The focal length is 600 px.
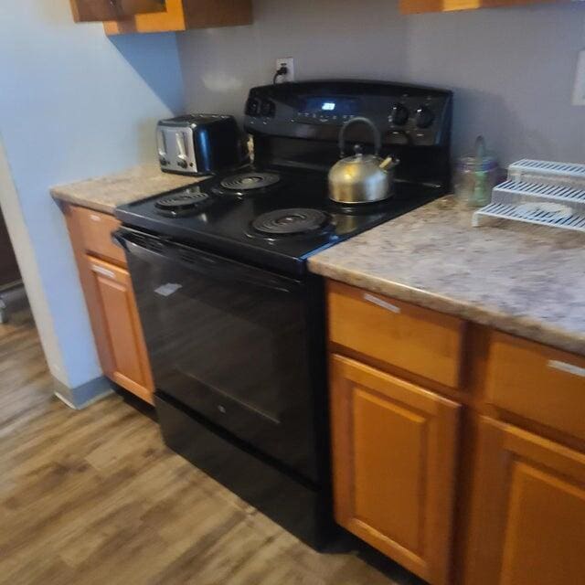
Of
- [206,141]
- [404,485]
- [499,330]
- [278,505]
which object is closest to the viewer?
[499,330]

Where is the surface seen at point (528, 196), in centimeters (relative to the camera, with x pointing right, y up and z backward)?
(56, 22, -141)

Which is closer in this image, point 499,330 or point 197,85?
point 499,330

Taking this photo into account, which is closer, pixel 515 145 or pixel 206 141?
pixel 515 145

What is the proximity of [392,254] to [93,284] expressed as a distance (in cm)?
127

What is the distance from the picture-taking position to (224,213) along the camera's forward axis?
5.40 ft

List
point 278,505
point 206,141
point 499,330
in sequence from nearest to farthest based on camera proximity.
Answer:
point 499,330, point 278,505, point 206,141

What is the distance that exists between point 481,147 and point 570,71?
26 centimetres

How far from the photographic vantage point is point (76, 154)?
2105mm

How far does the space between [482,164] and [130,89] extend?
1331mm

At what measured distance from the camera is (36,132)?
78.2 inches

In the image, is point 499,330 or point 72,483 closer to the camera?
point 499,330

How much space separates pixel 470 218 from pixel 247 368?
0.68m

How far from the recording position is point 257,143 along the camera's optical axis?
207 centimetres

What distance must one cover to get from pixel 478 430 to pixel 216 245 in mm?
742

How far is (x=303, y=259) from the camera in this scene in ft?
4.27

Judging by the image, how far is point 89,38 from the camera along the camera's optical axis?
6.72 feet

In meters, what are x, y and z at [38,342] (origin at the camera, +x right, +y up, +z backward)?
(-1.23, -0.24, -2.91)

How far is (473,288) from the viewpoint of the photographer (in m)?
1.11

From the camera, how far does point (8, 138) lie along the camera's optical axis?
1.93 m

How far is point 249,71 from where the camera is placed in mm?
2109

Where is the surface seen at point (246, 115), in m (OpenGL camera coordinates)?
(-0.16, 0.60, -2.03)

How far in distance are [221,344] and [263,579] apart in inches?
25.2
